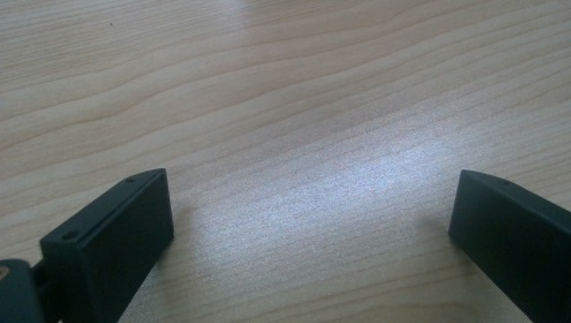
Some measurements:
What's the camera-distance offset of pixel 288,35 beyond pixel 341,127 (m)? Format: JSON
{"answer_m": 0.023}
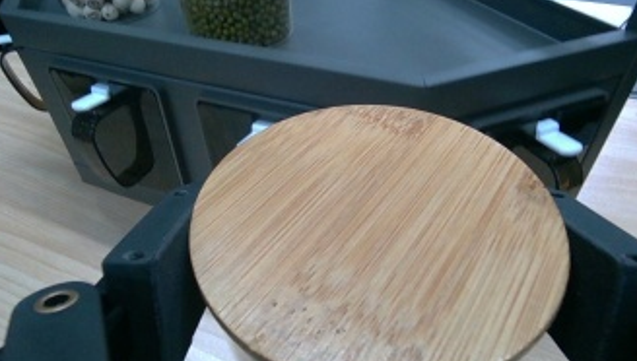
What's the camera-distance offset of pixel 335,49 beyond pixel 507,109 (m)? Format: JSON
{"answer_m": 0.047}
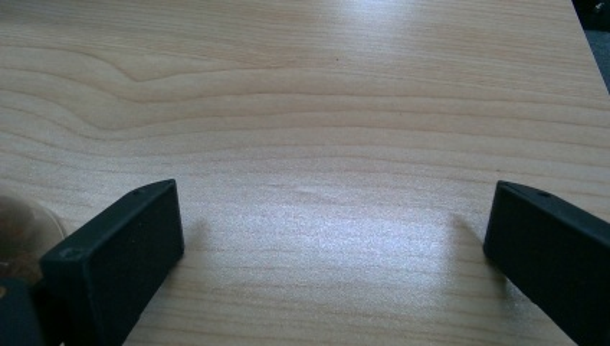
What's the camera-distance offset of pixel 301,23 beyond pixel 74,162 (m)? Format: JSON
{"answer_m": 0.032}
